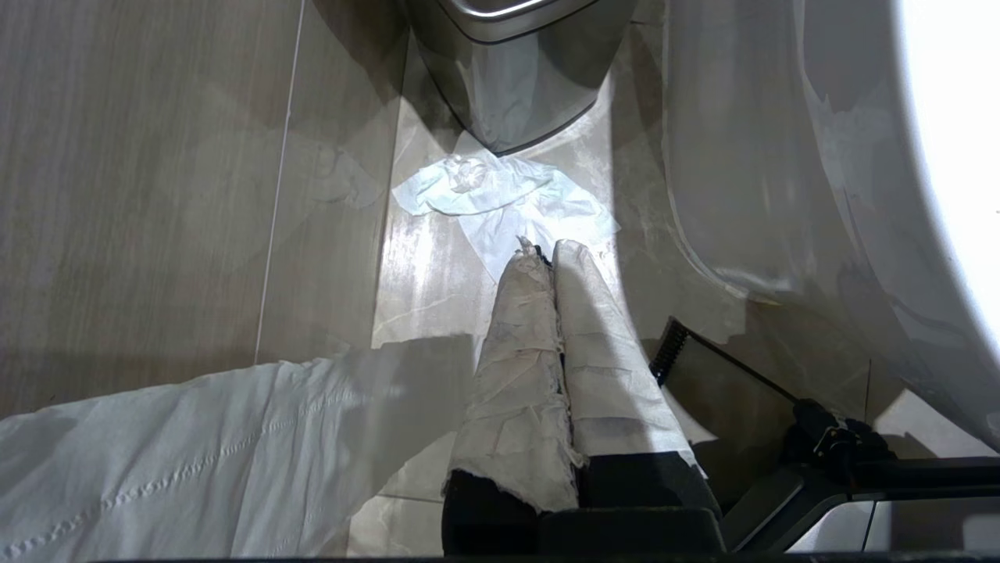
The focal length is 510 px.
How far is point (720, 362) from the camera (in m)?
0.640
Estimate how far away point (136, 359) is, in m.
0.251
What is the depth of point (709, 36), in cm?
54.1
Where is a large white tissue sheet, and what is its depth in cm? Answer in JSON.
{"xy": [512, 198], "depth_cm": 63.0}
